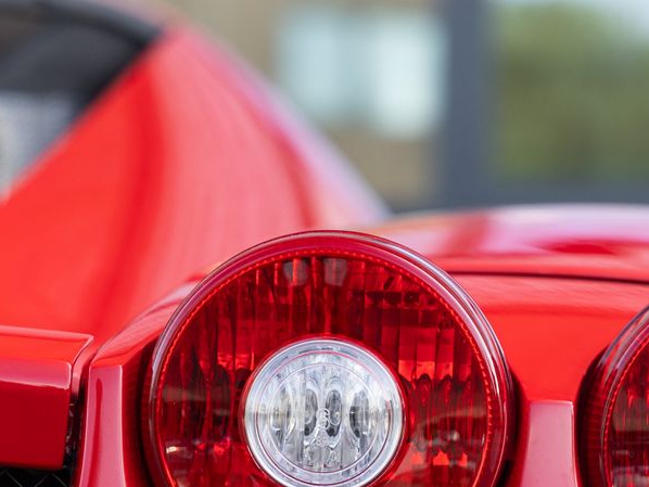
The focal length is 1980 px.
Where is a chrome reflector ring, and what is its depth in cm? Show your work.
Location: (323, 417)
Edges: (245, 396), (401, 438)
Size in pixels = sqrt((401 - 245)**2 + (438 - 396)**2) = 162 px
Physical size ~ 6.7 cm
Distance = focal length * physical size / size in pixels = 1980 * 6.7 / 162 = 81.9 cm
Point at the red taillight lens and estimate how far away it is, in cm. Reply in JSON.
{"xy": [326, 415], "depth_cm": 82.3}
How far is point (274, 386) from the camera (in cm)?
82.1
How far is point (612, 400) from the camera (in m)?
0.833
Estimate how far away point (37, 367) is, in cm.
83.3
